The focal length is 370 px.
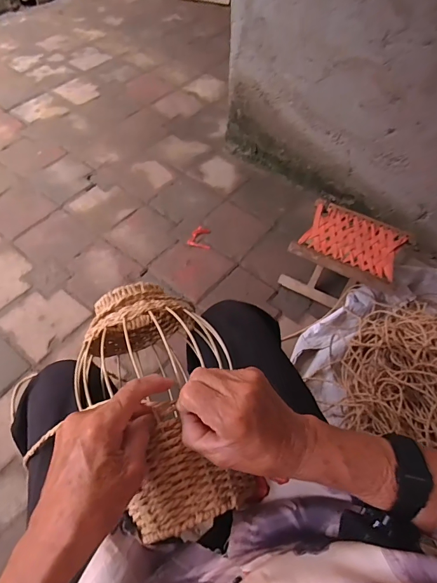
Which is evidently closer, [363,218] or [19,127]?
[363,218]

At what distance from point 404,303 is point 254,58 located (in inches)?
34.48

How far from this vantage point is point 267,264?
1.193m

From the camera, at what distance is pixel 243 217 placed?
4.274 feet

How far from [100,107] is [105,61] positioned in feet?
1.363

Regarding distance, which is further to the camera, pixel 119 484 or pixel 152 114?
pixel 152 114

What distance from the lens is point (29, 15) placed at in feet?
7.029

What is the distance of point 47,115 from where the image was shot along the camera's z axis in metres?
1.577

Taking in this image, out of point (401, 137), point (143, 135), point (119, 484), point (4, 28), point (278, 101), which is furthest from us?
point (4, 28)

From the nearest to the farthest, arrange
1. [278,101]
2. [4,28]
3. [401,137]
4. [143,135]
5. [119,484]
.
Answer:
[119,484], [401,137], [278,101], [143,135], [4,28]

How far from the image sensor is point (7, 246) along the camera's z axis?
1188 mm

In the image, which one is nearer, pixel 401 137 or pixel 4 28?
pixel 401 137

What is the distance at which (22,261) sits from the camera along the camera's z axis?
3.797 ft

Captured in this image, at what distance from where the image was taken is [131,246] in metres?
1.203

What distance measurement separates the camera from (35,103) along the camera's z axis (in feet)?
5.318

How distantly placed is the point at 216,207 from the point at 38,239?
60.4cm

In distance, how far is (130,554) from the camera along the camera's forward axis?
34.4 centimetres

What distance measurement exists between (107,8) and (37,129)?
3.917 feet

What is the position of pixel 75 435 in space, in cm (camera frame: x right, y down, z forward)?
(-10.5, 10.6, 27.2)

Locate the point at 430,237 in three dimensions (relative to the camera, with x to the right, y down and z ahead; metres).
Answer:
(0.703, -0.180, 1.231)

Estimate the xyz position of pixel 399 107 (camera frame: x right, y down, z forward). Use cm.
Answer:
(48.5, -49.3, 99.6)

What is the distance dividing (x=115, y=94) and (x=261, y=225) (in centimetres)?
97.6

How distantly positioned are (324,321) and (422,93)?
627 mm
